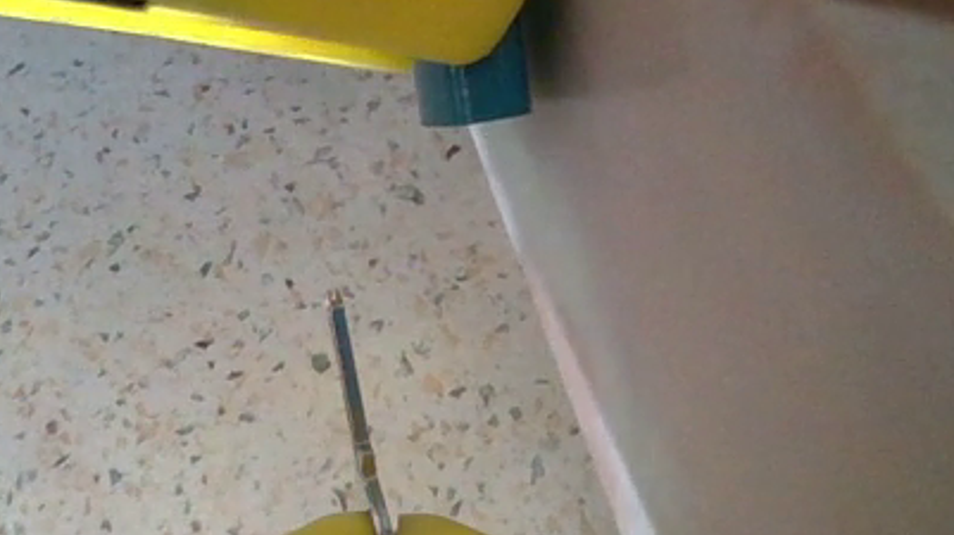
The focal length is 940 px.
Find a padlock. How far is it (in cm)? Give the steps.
Location: (469, 89)
Edge pixels: (418, 85), (528, 69)
Size in pixels = sqrt((528 - 418)^2 + (85 - 69)^2) = 111 px
True size ≈ 1.1 cm
Distance from the camera = focal length * true size / size in pixels = 940 * 1.1 / 111 = 9.3 cm
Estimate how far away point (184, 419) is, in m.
0.168
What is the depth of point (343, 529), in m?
0.086
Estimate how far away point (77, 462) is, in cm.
16.9
